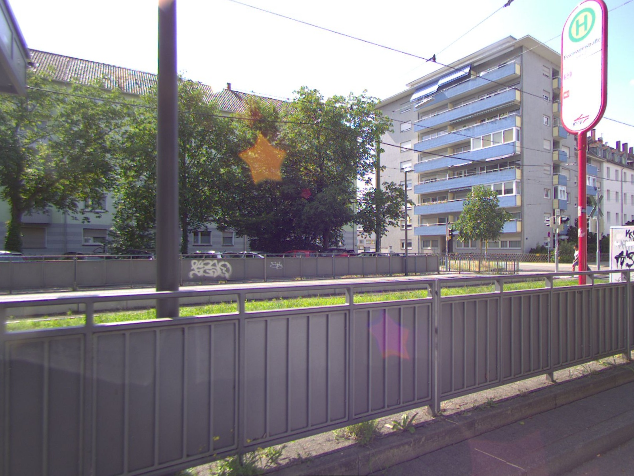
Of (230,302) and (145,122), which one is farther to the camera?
(230,302)

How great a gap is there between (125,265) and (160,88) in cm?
1137

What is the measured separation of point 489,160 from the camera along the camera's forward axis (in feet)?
144

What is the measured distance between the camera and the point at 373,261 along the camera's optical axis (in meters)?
16.5

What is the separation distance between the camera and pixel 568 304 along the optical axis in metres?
3.60

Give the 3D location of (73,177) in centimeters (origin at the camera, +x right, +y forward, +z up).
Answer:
(-1274, 2133, 304)

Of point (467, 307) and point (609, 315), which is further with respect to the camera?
point (467, 307)

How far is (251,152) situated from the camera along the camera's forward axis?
25.8 meters

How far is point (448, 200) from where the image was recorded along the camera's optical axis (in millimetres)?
47143

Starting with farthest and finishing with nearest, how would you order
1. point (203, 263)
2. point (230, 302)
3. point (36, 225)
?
1. point (36, 225)
2. point (203, 263)
3. point (230, 302)

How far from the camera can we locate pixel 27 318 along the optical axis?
25.8 ft

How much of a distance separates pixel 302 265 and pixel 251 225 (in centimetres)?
1227

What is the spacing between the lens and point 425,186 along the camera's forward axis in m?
50.3

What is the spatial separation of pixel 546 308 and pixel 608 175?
225 ft

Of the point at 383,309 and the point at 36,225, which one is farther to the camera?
the point at 36,225

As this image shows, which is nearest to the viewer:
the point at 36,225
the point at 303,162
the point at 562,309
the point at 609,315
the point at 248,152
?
the point at 562,309

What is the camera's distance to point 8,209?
31803 millimetres

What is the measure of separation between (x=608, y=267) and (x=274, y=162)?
22.2m

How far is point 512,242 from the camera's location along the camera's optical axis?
41.9 metres

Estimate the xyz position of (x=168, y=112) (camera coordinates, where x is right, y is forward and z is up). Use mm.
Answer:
(-812, 2204, 664)

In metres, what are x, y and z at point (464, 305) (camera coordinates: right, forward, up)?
(3.45, 8.89, -1.52)

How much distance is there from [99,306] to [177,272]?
11.0ft

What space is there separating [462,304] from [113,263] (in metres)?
10.0
